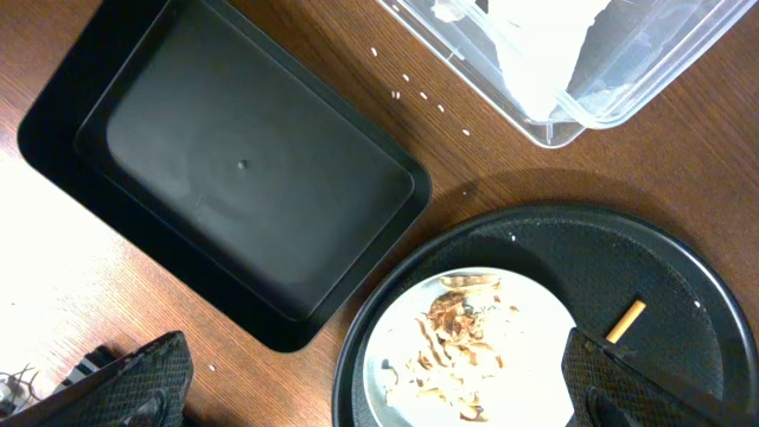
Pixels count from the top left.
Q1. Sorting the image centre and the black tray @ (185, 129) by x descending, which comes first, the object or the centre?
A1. the centre

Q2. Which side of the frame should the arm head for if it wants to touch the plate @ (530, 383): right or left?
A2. right

